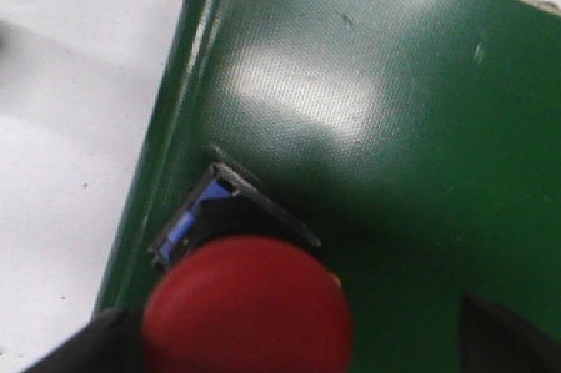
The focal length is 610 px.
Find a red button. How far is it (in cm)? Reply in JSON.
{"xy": [246, 323], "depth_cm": 11.8}
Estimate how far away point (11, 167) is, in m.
0.235
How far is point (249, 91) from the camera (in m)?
0.174
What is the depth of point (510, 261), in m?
0.199
